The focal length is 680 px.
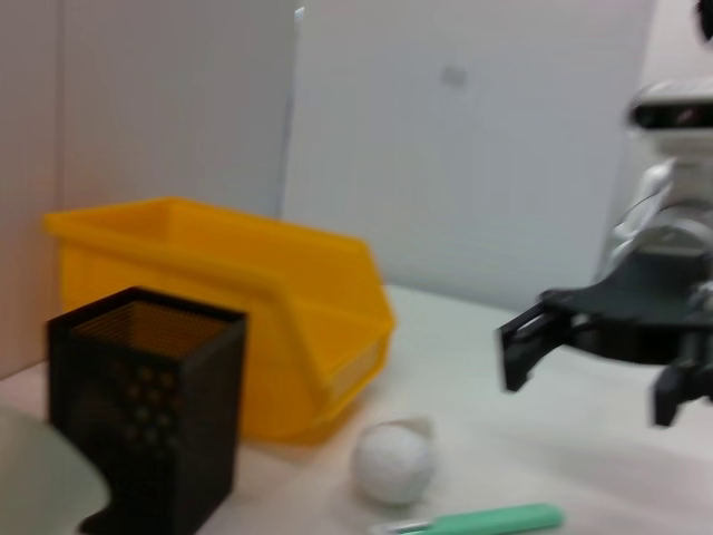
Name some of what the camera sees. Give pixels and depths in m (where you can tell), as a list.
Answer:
- ball (392, 464): 0.386 m
- trash can (224, 302)

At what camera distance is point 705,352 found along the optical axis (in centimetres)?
31.2

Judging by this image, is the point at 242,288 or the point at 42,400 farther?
the point at 42,400

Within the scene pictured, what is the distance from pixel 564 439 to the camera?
0.512m

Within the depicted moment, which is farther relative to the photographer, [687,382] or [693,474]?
[693,474]

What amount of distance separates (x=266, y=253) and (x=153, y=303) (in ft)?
0.573

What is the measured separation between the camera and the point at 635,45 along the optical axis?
0.740 metres

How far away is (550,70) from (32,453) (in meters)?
0.656

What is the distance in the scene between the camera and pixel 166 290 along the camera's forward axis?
1.443 ft

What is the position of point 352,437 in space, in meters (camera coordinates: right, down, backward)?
(0.003, 0.116, -0.470)

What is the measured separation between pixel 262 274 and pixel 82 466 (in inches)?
5.71

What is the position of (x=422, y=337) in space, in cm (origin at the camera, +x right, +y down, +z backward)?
(7.4, 6.7, -68.1)

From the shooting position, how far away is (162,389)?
1.000ft

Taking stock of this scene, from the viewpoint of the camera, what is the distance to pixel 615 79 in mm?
751

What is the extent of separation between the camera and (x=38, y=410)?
45.0 centimetres

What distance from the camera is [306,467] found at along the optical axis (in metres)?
0.427

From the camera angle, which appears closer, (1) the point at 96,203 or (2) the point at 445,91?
(1) the point at 96,203

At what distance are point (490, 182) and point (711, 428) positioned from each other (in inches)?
14.16
